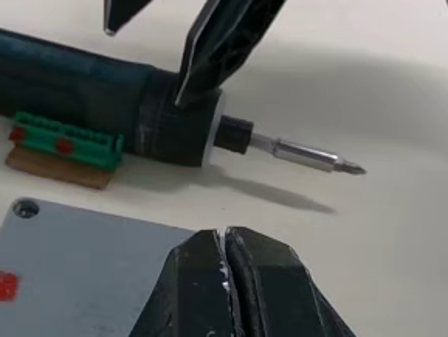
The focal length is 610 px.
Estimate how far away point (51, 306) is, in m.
0.15
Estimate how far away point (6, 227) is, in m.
0.17
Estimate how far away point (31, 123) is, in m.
0.25
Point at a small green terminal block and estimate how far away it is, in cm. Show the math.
Pixel: (45, 135)
Endpoints: (13, 128), (121, 154)
Span in the image = √((121 − 13)² + (154 − 128)²) = 111 px
Physical span ≈ 4.5 cm
Distance = focal length × physical span / span in the image = 610 × 4.5 / 111 = 24.7 cm
